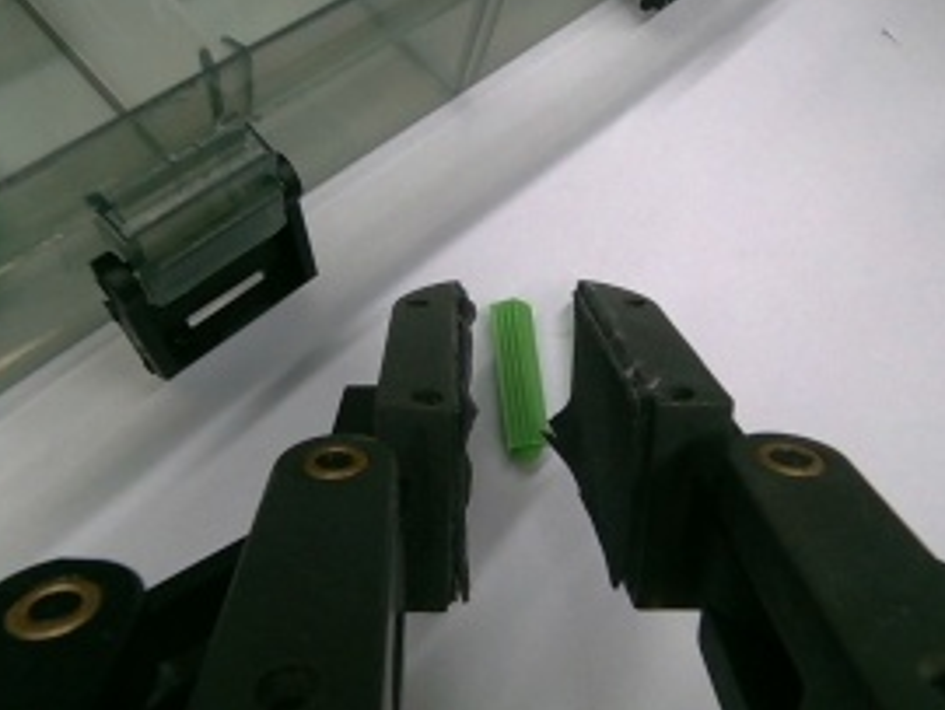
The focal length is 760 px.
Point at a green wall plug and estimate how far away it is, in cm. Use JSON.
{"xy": [519, 379], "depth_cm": 12.0}
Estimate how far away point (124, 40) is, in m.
0.104
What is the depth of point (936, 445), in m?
0.136
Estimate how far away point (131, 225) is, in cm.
8.4
